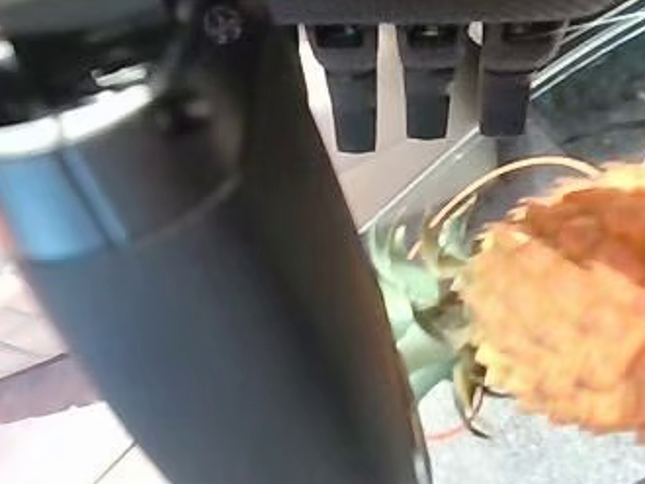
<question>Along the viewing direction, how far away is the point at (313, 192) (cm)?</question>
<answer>Around 5.9 cm</answer>
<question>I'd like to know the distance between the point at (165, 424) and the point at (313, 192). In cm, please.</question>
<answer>Around 2.7 cm</answer>
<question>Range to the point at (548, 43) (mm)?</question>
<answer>Around 108 mm</answer>
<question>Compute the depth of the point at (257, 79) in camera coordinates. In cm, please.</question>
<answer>Around 5.4 cm</answer>
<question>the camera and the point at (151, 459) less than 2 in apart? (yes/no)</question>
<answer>No</answer>
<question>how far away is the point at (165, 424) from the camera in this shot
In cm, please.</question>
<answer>Around 6.0 cm</answer>
